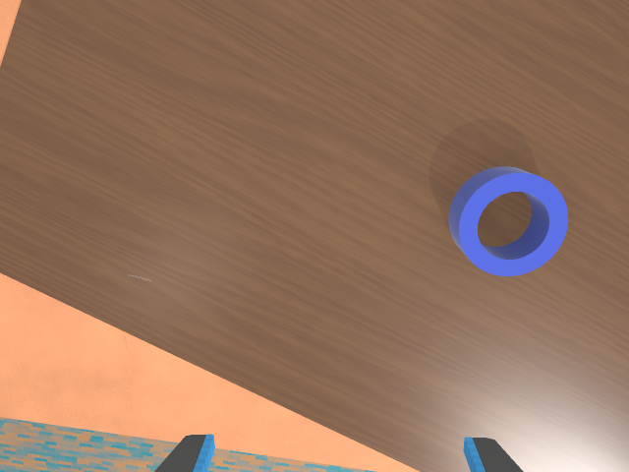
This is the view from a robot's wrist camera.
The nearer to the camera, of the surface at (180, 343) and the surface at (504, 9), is the surface at (504, 9).
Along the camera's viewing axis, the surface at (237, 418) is 26.9cm out.
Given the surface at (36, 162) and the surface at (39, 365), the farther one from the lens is the surface at (39, 365).
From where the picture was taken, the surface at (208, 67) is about 21.3cm away.
